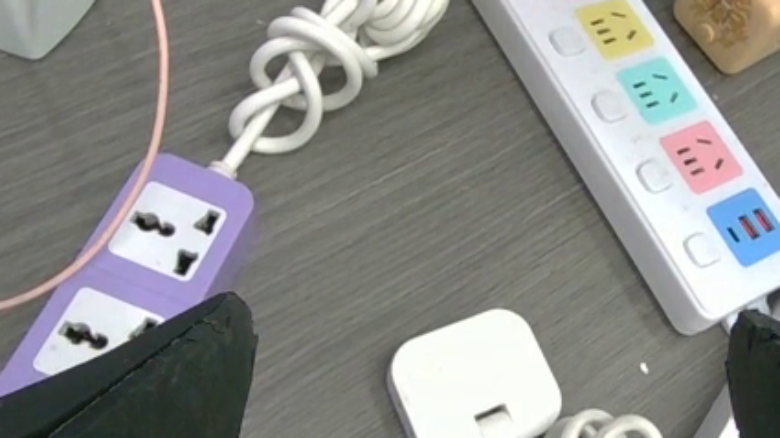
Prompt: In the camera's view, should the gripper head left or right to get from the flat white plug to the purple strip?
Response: left

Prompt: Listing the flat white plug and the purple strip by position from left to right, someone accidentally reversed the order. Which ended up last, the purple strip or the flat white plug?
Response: the purple strip

